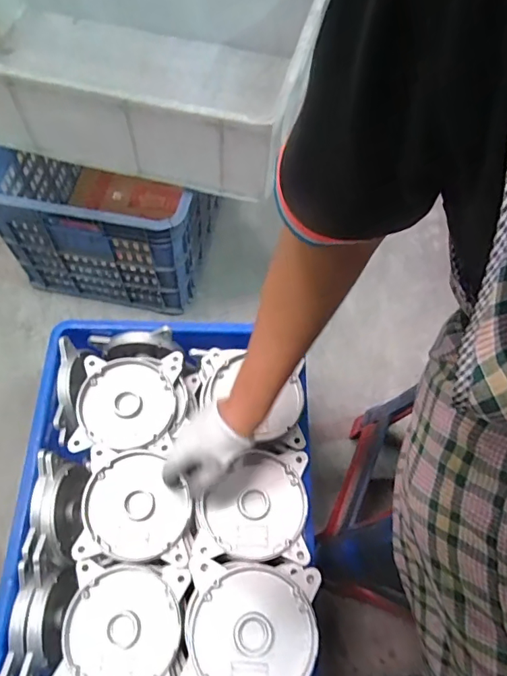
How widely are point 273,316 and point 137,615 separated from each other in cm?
41.2

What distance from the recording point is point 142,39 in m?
1.146

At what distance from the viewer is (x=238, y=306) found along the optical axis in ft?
3.895

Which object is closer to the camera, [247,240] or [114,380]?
[114,380]

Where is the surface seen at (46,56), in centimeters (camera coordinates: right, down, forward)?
(-49.5, -65.4, 113.4)

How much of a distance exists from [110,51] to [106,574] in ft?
3.756

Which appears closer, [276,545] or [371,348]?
[276,545]

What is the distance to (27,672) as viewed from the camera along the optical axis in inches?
21.56

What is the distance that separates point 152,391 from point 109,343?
143 mm

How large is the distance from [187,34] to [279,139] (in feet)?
1.783

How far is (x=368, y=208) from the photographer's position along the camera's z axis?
12.84 inches

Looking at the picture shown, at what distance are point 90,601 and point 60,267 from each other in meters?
0.760

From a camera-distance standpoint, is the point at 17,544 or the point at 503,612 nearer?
the point at 503,612

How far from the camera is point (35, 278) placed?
1158mm

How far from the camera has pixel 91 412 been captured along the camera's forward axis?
0.681 m

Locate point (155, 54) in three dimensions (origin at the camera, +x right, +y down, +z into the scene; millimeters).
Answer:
(-237, -655, 1142)

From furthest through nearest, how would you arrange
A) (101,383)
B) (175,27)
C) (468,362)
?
(175,27)
(101,383)
(468,362)

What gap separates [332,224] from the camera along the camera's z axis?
13.12 inches

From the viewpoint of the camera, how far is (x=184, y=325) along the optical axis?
30.97 inches

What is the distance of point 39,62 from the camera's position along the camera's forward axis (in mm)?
1126

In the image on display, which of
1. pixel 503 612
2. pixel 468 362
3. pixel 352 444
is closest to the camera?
pixel 468 362

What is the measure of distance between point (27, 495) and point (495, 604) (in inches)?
23.50

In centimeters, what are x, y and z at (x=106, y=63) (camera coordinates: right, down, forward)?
(-35.6, -64.3, 114.7)
